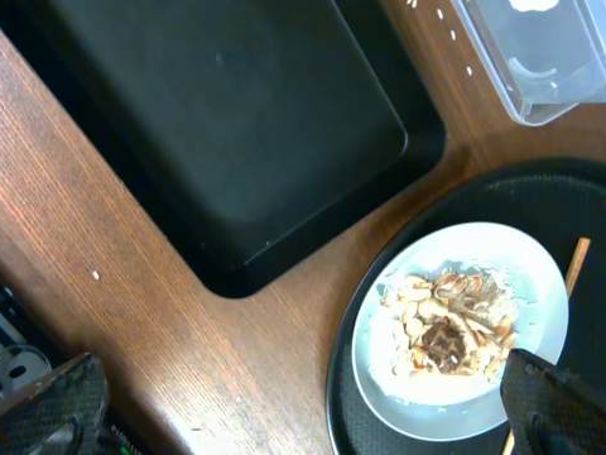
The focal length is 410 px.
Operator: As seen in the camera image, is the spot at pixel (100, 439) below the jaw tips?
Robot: Yes
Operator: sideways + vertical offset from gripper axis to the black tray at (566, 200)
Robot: Right: 21.5 centimeters / down: 5.6 centimeters
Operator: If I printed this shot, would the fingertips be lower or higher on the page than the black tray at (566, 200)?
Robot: Lower
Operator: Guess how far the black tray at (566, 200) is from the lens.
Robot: Approx. 34.0 centimeters
